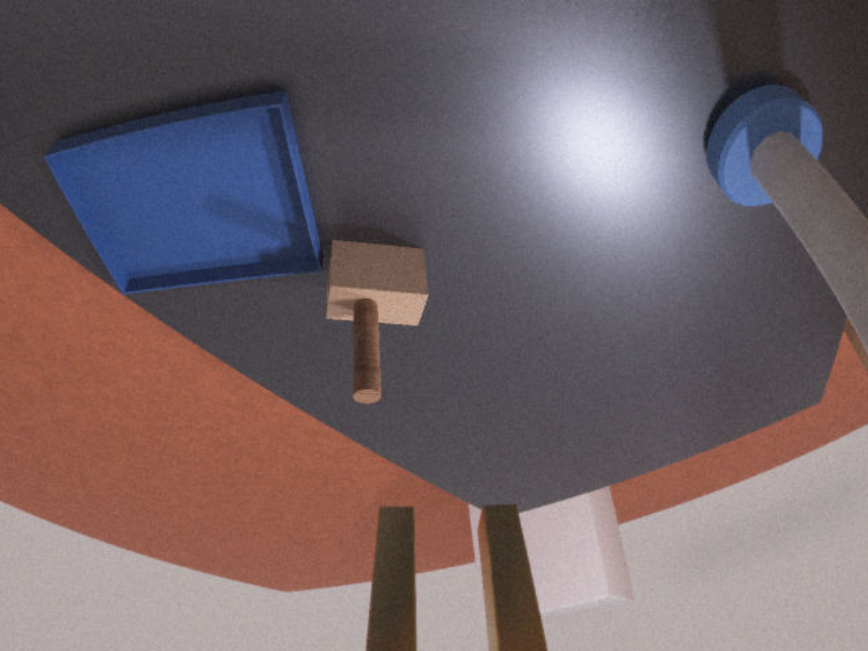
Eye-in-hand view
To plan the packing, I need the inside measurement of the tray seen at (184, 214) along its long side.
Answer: around 5.9 in
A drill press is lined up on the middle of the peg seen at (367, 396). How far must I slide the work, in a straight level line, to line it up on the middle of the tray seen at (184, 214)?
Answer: around 5.0 in
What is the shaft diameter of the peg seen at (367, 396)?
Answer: around 0.6 in
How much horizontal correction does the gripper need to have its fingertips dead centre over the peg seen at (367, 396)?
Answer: around 5.3 in
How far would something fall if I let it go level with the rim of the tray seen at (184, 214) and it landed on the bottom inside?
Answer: around 0.5 in
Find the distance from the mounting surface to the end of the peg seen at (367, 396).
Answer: around 2.6 in
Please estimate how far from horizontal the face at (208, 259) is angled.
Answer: around 0°
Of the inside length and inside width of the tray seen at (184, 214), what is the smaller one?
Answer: around 4.8 in
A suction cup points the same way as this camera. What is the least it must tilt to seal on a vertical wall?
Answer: around 38°
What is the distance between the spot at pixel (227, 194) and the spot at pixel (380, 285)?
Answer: around 4.4 in
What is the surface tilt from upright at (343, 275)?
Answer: around 0°
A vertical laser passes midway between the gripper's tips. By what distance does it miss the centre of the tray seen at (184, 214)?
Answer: around 5.9 in
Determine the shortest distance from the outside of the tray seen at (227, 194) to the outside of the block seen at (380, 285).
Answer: around 0.2 in
